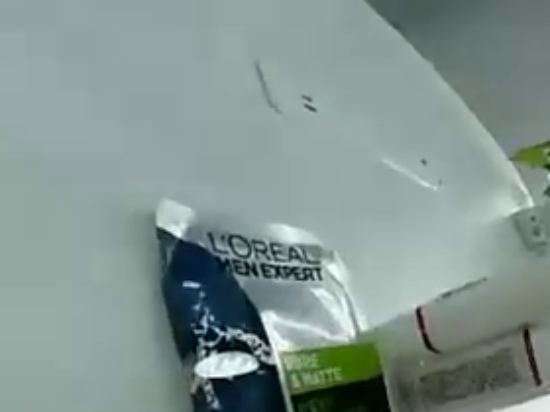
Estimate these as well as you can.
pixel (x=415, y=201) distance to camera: 36.4 cm
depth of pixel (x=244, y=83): 25.9 cm
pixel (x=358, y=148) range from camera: 32.7 cm
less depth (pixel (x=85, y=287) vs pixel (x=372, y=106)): pixel (x=85, y=287)
